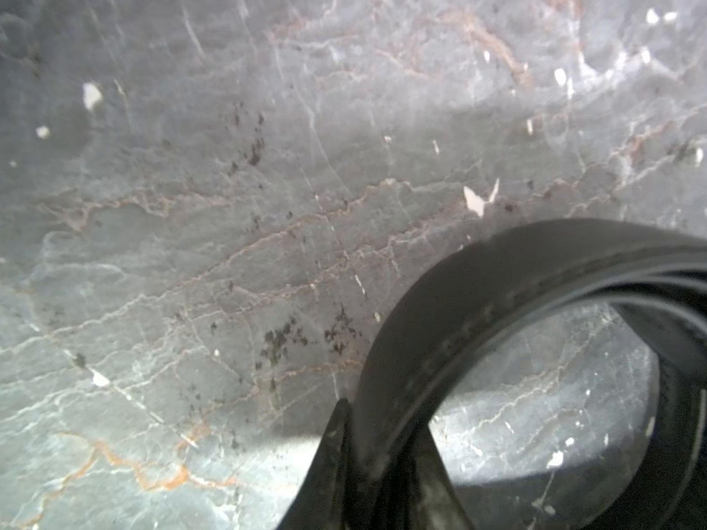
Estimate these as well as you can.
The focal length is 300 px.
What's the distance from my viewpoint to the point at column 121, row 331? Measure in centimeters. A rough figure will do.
9 cm
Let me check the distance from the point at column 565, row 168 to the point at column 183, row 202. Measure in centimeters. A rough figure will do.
11 cm
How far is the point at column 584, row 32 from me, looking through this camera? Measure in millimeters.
76 mm
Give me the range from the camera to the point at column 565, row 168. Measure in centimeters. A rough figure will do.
8 cm
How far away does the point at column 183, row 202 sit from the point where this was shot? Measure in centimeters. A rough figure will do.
9 cm
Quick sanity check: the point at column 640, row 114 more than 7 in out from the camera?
no
